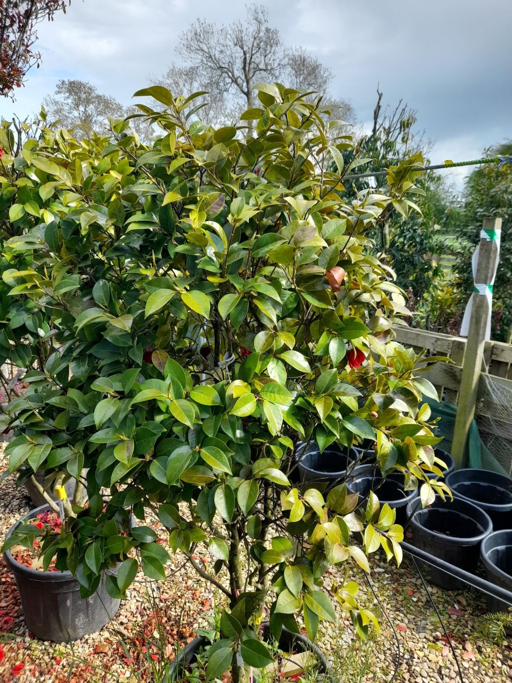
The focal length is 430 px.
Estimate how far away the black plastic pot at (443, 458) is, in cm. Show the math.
Endpoints: (435, 448), (435, 478)
Actual size ≈ 21.8 cm
Size in the image = 478 − 448 = 30 px
Distance = focal length × actual size / size in the image = 430 × 21.8 / 30 = 312.5 cm
